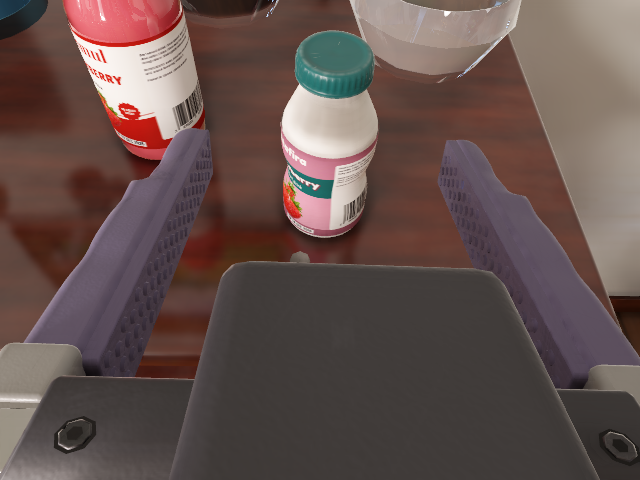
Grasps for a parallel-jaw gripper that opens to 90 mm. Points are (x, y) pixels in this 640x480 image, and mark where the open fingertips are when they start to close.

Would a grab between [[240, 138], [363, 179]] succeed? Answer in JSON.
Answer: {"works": false, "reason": "misses"}

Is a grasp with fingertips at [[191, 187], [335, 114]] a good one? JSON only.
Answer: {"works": false, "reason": "finger_hits_object"}

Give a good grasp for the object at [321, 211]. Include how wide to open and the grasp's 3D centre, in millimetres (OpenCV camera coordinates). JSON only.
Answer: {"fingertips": [[264, 113], [399, 124]], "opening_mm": 61, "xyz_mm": [5, -55, 214]}

